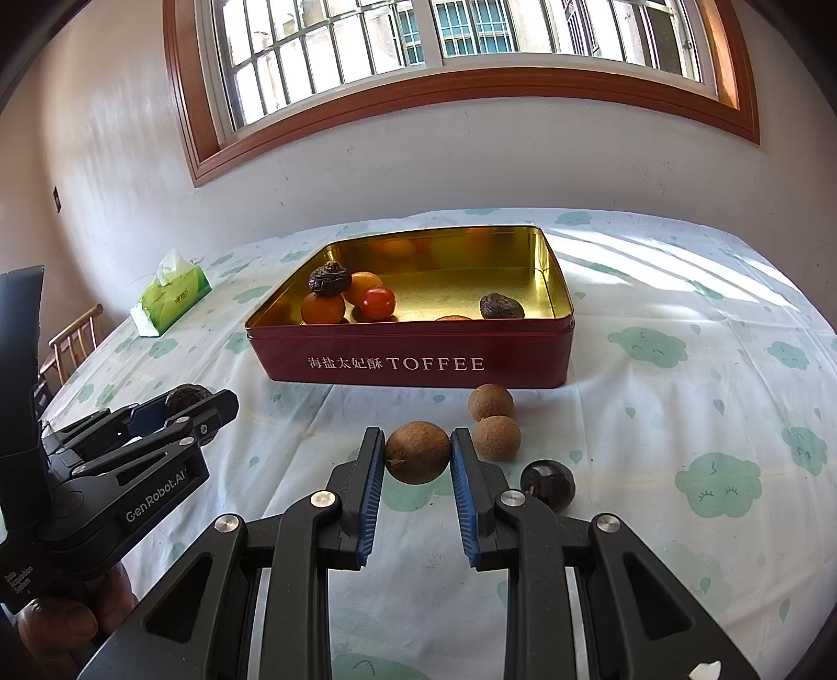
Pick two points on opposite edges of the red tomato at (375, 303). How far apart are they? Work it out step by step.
True span ~ 3.0 cm
Edge pixels: (360, 303), (395, 303)
Apparent span = 395 - 360 = 35 px
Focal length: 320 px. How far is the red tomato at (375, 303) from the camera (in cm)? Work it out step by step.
Depth = focal length * true span / apparent span = 320 * 3.0 / 35 = 27.4 cm
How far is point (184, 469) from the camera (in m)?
0.094
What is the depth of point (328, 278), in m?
0.263
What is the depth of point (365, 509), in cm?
7.8
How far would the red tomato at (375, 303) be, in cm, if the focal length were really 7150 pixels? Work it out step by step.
Depth = focal length * true span / apparent span = 7150 * 3.0 / 35 = 612.9 cm
